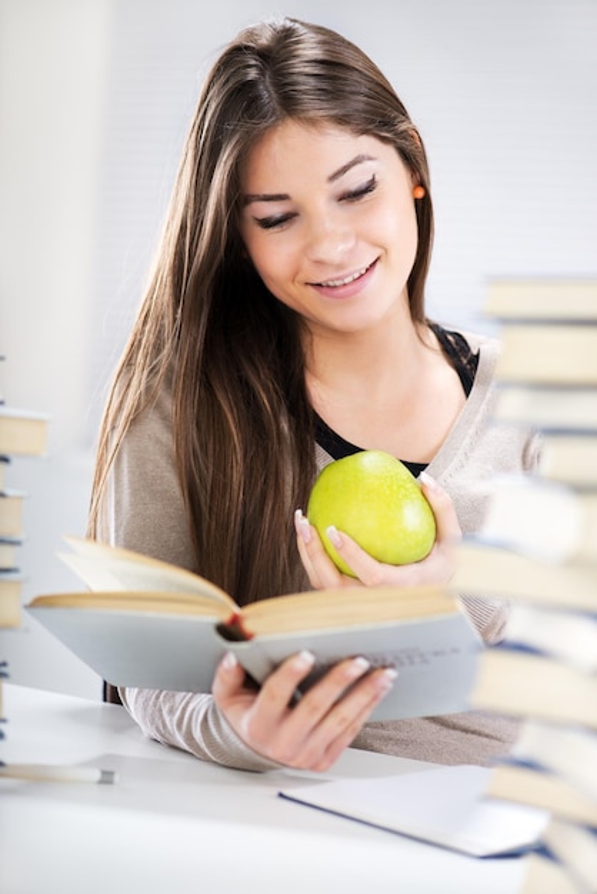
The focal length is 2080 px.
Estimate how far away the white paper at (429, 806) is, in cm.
122.8
